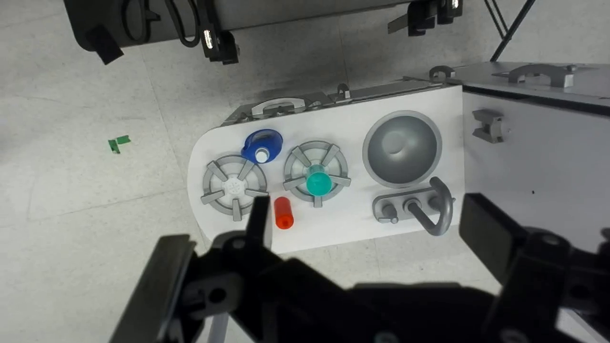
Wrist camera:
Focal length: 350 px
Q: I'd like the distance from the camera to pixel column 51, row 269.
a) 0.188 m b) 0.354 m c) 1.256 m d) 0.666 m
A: c
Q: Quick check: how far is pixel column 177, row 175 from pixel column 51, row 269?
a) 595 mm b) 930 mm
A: a
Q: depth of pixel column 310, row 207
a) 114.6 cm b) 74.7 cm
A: b
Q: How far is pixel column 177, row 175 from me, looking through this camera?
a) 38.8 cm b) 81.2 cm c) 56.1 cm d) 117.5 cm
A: d
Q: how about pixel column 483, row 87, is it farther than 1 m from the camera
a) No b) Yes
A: a
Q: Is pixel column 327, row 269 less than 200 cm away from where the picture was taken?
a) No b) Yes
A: b
